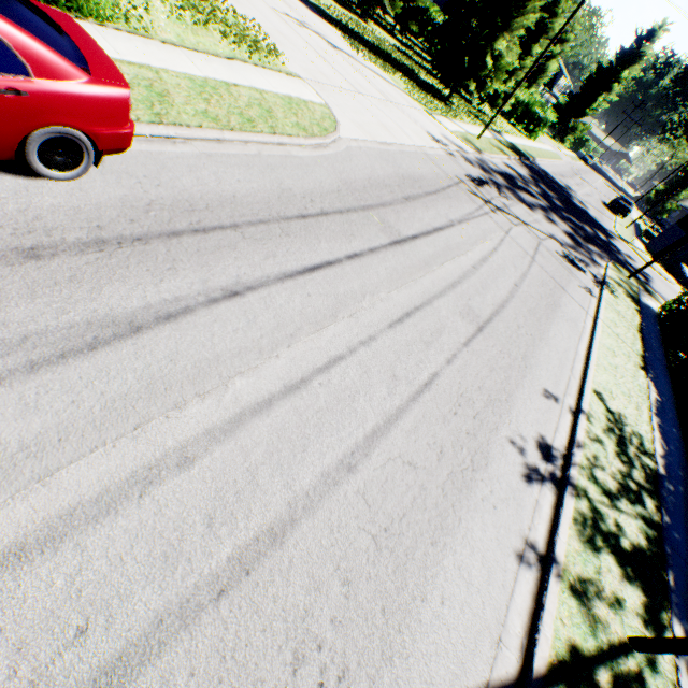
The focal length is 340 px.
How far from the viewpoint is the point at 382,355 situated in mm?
5398

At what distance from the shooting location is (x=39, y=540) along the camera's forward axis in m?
2.45

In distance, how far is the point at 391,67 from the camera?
830 inches

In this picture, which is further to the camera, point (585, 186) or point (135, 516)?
point (585, 186)

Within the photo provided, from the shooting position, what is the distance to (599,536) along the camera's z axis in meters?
5.31

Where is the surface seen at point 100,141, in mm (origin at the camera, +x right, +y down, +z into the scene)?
(-3011, -2506, 4254)

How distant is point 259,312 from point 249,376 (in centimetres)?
104

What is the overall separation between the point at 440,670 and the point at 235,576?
2173 mm

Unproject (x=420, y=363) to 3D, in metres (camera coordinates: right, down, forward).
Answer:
(1.29, 0.33, 5.76)

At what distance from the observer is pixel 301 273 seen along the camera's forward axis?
5.58 m

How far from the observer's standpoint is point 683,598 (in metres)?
5.47

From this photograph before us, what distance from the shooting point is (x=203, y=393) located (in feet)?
12.0

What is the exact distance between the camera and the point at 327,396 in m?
4.42

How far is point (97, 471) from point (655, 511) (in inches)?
355

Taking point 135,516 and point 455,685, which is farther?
point 455,685

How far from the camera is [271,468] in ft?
11.6

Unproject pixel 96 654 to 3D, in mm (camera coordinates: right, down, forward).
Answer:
(-1643, 2057, 2281)

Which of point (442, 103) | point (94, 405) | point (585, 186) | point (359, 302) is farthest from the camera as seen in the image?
point (585, 186)

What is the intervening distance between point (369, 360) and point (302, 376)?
1.21m

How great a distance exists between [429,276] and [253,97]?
20.1 feet

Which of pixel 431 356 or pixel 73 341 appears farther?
pixel 431 356

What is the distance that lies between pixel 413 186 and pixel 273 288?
7512 millimetres

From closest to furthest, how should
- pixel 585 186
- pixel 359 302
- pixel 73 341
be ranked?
pixel 73 341 → pixel 359 302 → pixel 585 186
